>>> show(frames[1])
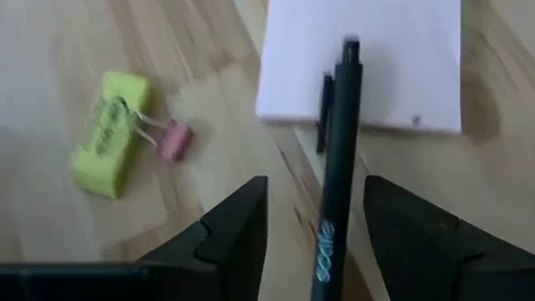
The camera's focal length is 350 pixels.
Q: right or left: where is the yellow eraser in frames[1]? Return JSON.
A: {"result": "left"}
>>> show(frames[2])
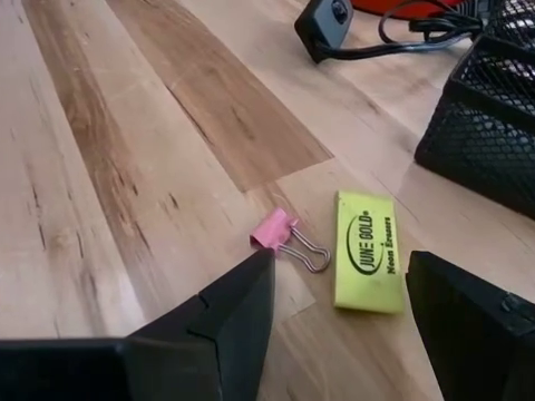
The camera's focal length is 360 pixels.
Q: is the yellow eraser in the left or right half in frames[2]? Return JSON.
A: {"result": "right"}
